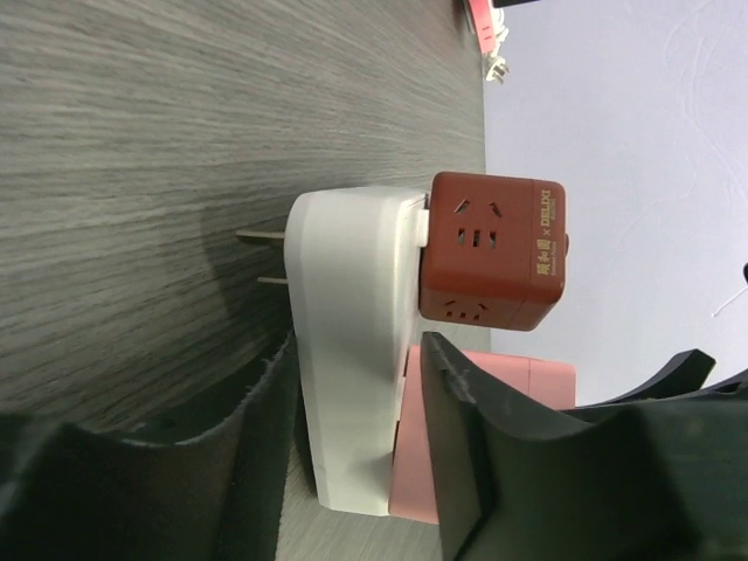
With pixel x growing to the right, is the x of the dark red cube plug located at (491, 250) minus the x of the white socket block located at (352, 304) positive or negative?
Positive.

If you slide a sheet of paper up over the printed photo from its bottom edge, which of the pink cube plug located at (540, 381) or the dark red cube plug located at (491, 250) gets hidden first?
The pink cube plug.

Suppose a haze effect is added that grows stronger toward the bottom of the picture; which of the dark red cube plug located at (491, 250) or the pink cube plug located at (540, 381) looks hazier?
The pink cube plug.

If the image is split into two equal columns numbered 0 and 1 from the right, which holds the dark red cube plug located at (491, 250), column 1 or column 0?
Column 0.

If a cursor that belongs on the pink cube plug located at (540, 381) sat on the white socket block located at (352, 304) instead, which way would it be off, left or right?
Left.

